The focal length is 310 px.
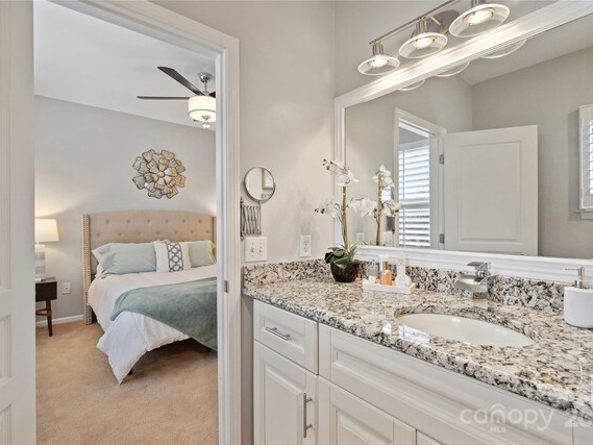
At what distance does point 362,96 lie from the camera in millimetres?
1666

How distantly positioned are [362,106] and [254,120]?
24.6 inches

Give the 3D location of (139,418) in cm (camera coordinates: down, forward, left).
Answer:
(122, 198, 98)

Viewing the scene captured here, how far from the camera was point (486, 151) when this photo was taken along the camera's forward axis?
3.98 feet

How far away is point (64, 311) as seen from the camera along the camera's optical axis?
3847mm

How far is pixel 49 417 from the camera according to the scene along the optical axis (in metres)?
1.99

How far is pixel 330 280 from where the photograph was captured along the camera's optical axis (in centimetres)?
164

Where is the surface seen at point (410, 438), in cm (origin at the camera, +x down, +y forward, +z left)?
(56, 78, -29)

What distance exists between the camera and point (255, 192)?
4.95 feet

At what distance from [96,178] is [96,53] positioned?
1.85 meters

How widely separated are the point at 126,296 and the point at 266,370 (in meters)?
1.85

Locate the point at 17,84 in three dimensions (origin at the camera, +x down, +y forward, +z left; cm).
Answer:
(-40, 94, 81)

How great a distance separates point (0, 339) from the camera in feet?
2.95

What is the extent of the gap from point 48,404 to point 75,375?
1.37 ft

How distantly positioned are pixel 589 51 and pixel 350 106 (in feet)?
3.37

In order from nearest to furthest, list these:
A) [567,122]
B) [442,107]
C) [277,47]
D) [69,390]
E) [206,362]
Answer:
1. [567,122]
2. [442,107]
3. [277,47]
4. [69,390]
5. [206,362]

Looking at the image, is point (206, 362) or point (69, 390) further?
point (206, 362)

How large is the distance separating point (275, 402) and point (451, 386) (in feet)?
2.64

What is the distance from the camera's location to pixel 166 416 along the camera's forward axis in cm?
200

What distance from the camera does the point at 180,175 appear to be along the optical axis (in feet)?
15.1

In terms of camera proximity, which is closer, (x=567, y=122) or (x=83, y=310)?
(x=567, y=122)

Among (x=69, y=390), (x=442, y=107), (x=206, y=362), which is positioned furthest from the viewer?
(x=206, y=362)
